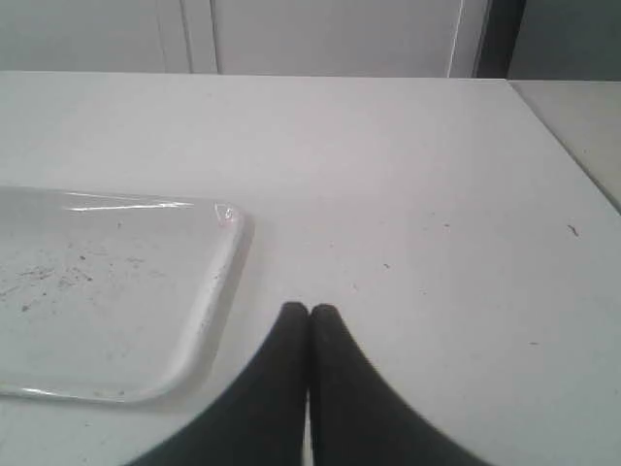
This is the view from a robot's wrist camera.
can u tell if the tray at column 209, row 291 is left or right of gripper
left
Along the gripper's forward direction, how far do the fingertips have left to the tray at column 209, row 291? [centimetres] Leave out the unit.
20
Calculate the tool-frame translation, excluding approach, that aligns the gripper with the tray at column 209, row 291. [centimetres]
7 to the left; 10 down
